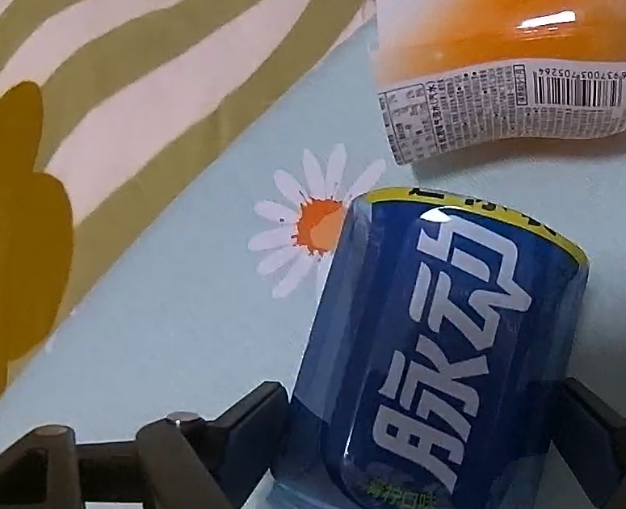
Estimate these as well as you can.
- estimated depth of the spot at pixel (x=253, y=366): 19.2 centimeters
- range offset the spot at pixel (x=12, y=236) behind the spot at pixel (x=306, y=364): 33.8 centimeters
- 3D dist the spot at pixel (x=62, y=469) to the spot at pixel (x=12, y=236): 44.3 centimeters
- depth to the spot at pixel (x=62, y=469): 8.6 centimeters
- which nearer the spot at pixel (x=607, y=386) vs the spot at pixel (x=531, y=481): the spot at pixel (x=531, y=481)
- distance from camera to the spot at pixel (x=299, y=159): 20.8 centimeters
